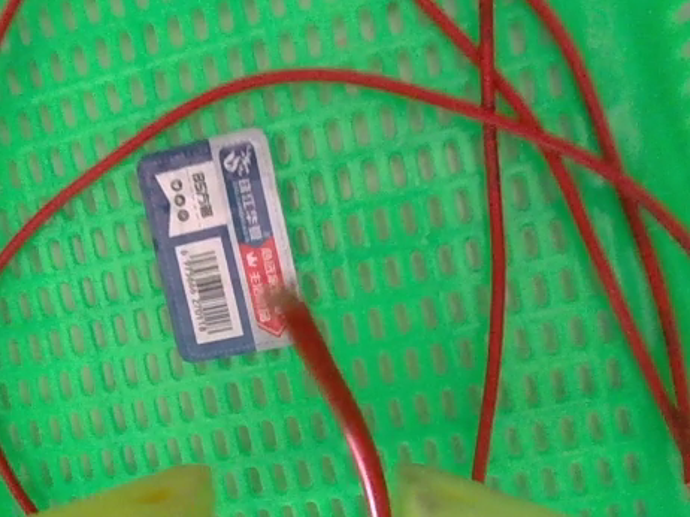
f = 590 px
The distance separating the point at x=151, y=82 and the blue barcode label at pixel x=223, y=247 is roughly 1.8 inches.
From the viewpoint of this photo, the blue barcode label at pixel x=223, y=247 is 5.8 inches away.
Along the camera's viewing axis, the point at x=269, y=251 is 5.7 inches out.
